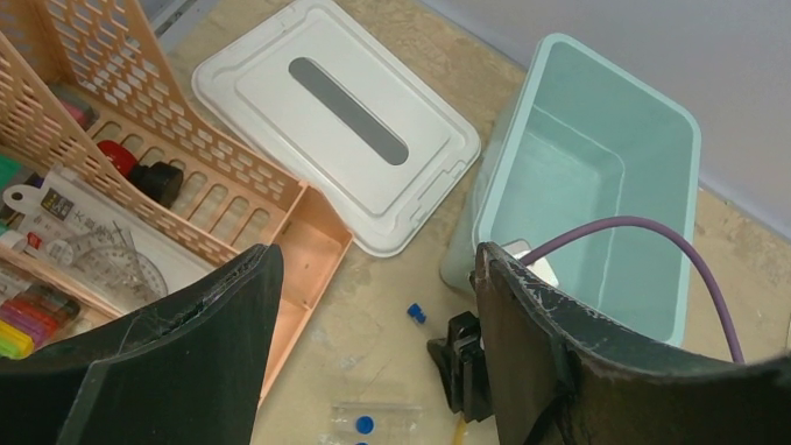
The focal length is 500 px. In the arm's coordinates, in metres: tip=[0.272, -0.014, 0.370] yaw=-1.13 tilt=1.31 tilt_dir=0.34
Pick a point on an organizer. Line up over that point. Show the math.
Organizer: pixel (64, 25)
Spot straight below the gripper: (260, 362)
Error right in the image: about -0.190 m
Error up in the image: about 0.231 m
Image right, in the arm's axes = (cos(yaw), sin(yaw)) = (cos(-1.13), sin(-1.13)) = (0.427, -0.904)
Image up, in the arm's axes = (-sin(yaw), cos(yaw)) = (0.904, 0.427)
Move = error right * image right + error up * image up = -0.190 * (0.427, -0.904) + 0.231 * (0.904, 0.427) = (0.128, 0.270) m
Goal = tip + move = (0.272, -0.014) + (0.128, 0.270) = (0.400, 0.256) m
Length of the move = sqrt(0.128^2 + 0.270^2) = 0.299 m
Lined up already (within 0.02 m)? 0.299 >= 0.02, so no
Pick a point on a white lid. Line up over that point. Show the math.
White lid: pixel (308, 89)
Spot straight below the gripper: (260, 362)
Error right in the image: about 0.016 m
Error up in the image: about 0.288 m
Image right, in the arm's axes = (cos(yaw), sin(yaw)) = (cos(-1.13), sin(-1.13)) = (0.427, -0.904)
Image up, in the arm's axes = (-sin(yaw), cos(yaw)) = (0.904, 0.427)
Move = error right * image right + error up * image up = 0.016 * (0.427, -0.904) + 0.288 * (0.904, 0.427) = (0.267, 0.109) m
Goal = tip + move = (0.272, -0.014) + (0.267, 0.109) = (0.539, 0.095) m
Length of the move = sqrt(0.267^2 + 0.109^2) = 0.288 m
Lined up already (within 0.02 m)? 0.288 >= 0.02, so no
